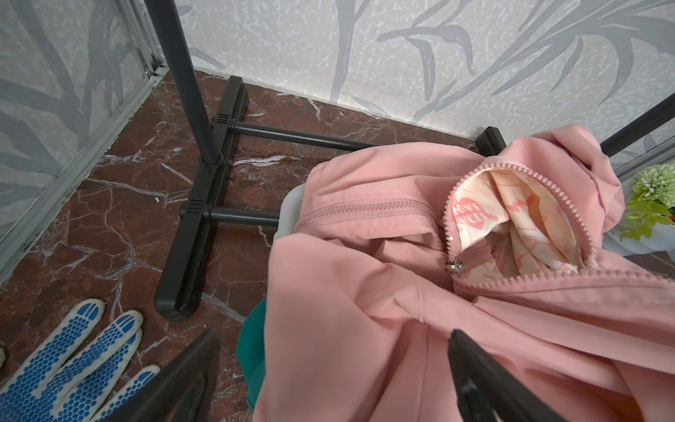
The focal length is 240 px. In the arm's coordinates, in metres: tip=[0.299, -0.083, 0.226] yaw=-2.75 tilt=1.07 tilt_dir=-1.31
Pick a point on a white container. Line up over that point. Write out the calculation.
White container: pixel (290, 204)
Going straight down, the gripper lands at: (290, 366)
Gap right in the picture ≈ -0.024 m
Gap up in the picture ≈ 0.126 m
Picture right, in the arm's axes = (cos(yaw), sin(yaw)) = (cos(-2.75), sin(-2.75)) = (-0.924, -0.382)
Picture up, in the arm's axes = (-sin(yaw), cos(yaw)) = (0.382, -0.924)
Move = gap right * picture right + gap up * picture up = -0.024 * (-0.924, -0.382) + 0.126 * (0.382, -0.924) = (0.070, -0.107) m
Target = tip + move = (0.299, -0.083) + (0.070, -0.107) = (0.369, -0.190) m
Distance to move = sqrt(0.070^2 + (-0.107)^2) = 0.128 m
Lined up to begin with (within 0.02 m)? 0.128 >= 0.02, so no
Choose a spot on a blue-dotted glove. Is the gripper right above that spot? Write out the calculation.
Blue-dotted glove: pixel (65, 365)
Going straight down, the gripper lands at: (290, 366)
Gap right in the picture ≈ -0.213 m
Gap up in the picture ≈ -0.003 m
Picture right, in the arm's axes = (cos(yaw), sin(yaw)) = (cos(-2.75), sin(-2.75)) = (-0.924, -0.382)
Picture up, in the arm's axes = (-sin(yaw), cos(yaw)) = (0.382, -0.924)
Move = gap right * picture right + gap up * picture up = -0.213 * (-0.924, -0.382) + (-0.003) * (0.382, -0.924) = (0.196, 0.084) m
Target = tip + move = (0.299, -0.083) + (0.196, 0.084) = (0.495, 0.001) m
Distance to move = sqrt(0.196^2 + 0.084^2) = 0.213 m
Lined up (within 0.02 m)? 0.213 >= 0.02, so no
